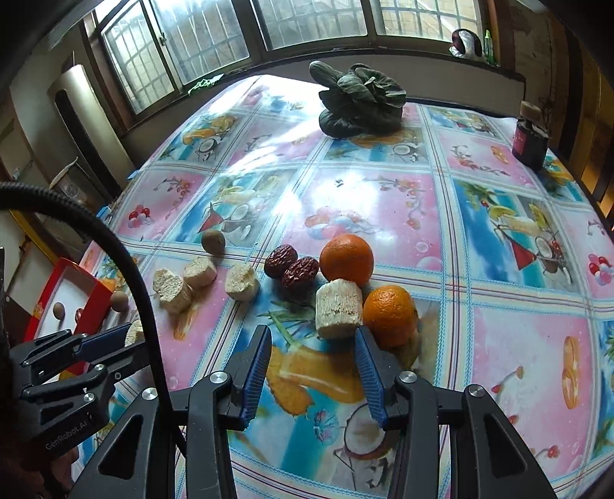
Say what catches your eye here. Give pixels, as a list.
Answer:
- dark jar [530,144]

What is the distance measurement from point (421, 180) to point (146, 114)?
209.4 centimetres

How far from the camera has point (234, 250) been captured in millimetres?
202

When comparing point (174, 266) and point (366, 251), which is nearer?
point (366, 251)

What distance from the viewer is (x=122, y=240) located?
0.276 m

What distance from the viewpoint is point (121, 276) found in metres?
0.231

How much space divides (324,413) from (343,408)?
0.037 ft

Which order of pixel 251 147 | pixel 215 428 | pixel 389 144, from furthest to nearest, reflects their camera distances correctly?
pixel 251 147
pixel 389 144
pixel 215 428

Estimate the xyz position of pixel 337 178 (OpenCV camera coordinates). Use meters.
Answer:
(0.030, -0.099, 0.233)

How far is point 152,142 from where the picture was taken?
131.3 centimetres

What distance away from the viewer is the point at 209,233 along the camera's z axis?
0.191m

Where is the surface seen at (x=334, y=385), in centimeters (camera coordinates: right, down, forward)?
(1.4, 6.4, 12.4)

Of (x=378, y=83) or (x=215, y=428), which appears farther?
(x=378, y=83)

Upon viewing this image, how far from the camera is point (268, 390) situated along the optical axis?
12.9 cm

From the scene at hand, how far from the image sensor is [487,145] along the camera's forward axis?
9.40 inches

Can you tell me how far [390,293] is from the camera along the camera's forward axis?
0.119 m

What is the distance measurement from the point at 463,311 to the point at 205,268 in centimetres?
19.2

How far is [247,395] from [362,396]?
74mm
